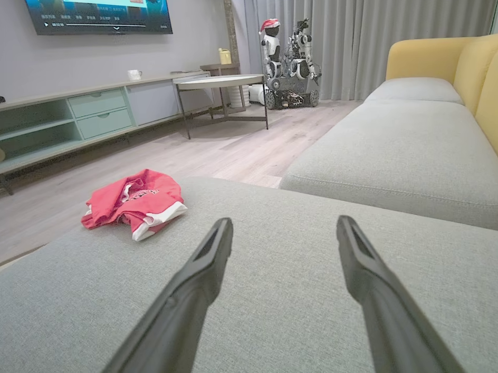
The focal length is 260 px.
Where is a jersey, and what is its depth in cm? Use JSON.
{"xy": [135, 202], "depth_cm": 44.0}
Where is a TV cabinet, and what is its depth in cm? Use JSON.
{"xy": [59, 120], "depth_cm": 174.1}
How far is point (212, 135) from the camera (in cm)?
240.0
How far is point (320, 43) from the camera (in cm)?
346.7
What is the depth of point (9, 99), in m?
1.634
